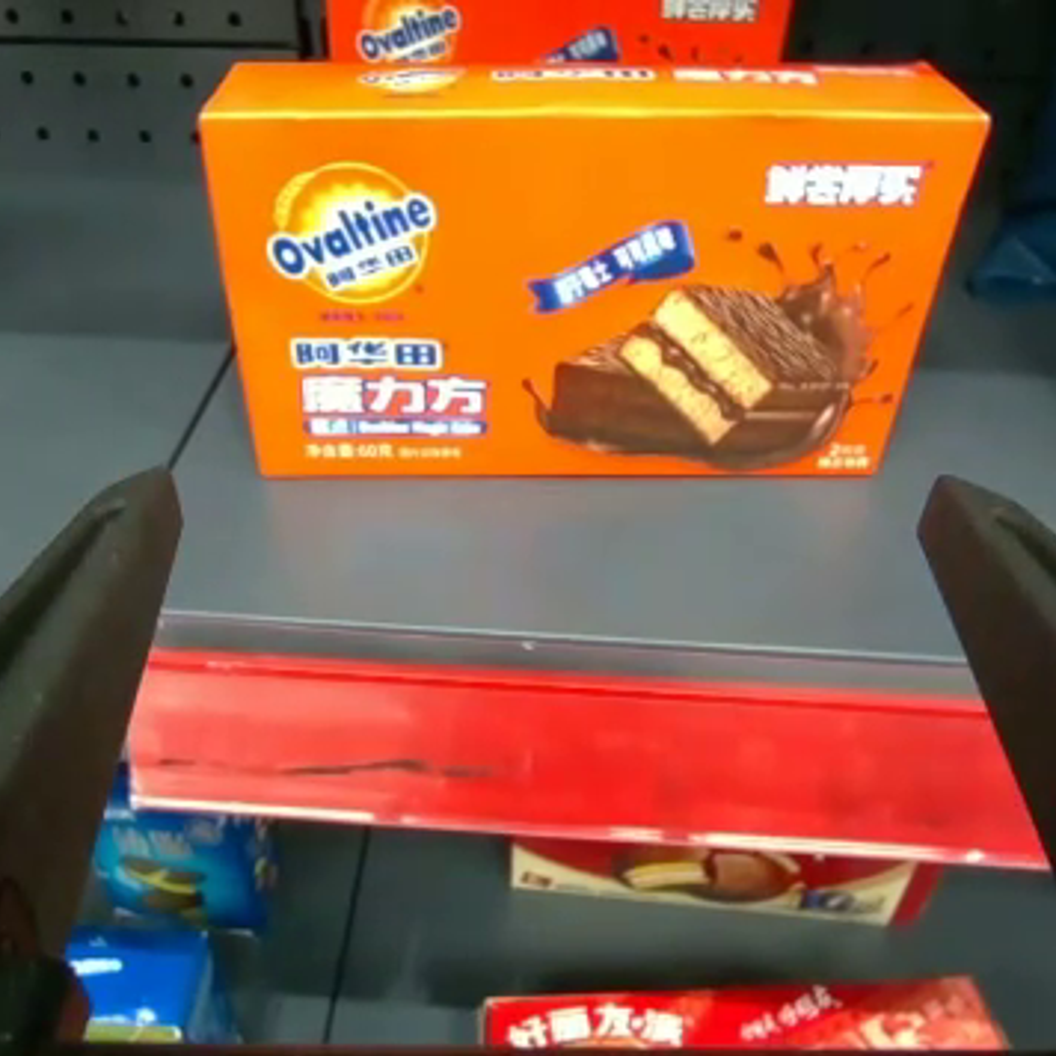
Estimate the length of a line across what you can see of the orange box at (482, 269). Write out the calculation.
Physical span: about 17.8 cm
Opposite edges: (223, 269), (941, 269)
Apparent span = 941 - 223 = 718 px
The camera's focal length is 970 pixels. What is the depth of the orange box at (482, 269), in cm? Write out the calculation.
Depth = focal length * physical span / apparent span = 970 * 17.8 / 718 = 24.0 cm
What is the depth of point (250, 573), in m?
0.25
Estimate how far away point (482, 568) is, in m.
0.25
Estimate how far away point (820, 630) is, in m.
0.23
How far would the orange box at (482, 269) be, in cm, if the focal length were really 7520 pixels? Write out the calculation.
Depth = focal length * physical span / apparent span = 7520 * 17.8 / 718 = 186.4 cm
